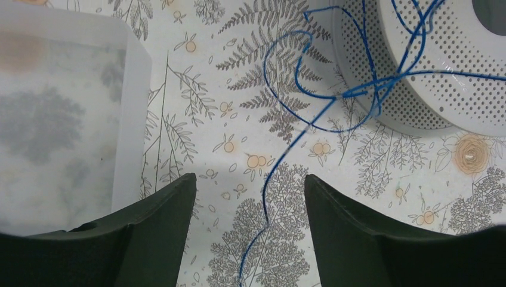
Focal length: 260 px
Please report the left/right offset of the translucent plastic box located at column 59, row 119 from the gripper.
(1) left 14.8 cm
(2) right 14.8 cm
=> 1
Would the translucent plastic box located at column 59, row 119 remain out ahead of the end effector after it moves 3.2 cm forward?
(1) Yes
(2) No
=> 1
